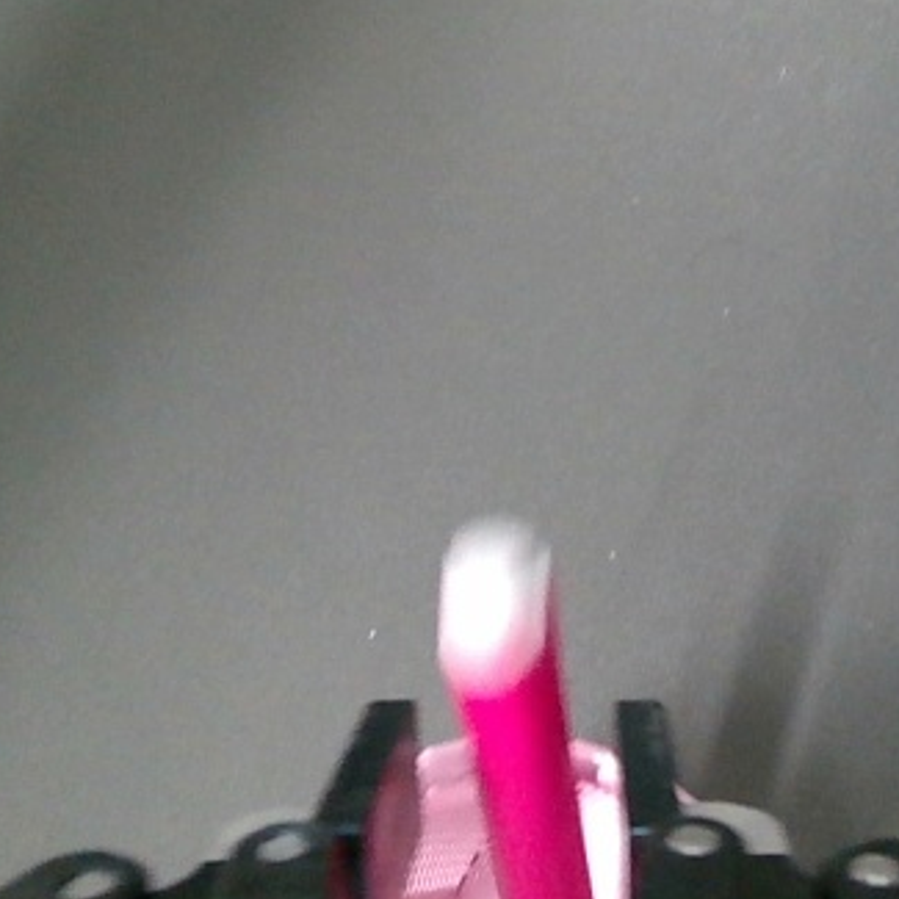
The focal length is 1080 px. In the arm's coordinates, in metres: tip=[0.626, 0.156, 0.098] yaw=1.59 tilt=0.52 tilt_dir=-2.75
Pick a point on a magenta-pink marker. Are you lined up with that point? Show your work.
Magenta-pink marker: pixel (521, 833)
Where the gripper would land: (623, 822)
Error right in the image: about 0.012 m, ignoring height (the point only appears left of the landing spot because of the viewpoint)
Error up in the image: about -0.004 m
Image right, in the arm's axes = (cos(yaw), sin(yaw)) = (cos(1.59), sin(1.59)) = (-0.019, 1.000)
Image up, in the arm's axes = (-sin(yaw), cos(yaw)) = (-1.000, -0.019)
Move = error right * image right + error up * image up = 0.012 * (-0.019, 1.000) + (-0.004) * (-1.000, -0.019) = (0.004, 0.012) m
Target = tip + move = (0.626, 0.156) + (0.004, 0.012) = (0.630, 0.168) m
Length of the move = sqrt(0.004^2 + 0.012^2) = 0.013 m
Lined up (within 0.02 m)? 0.013 < 0.02, so yes
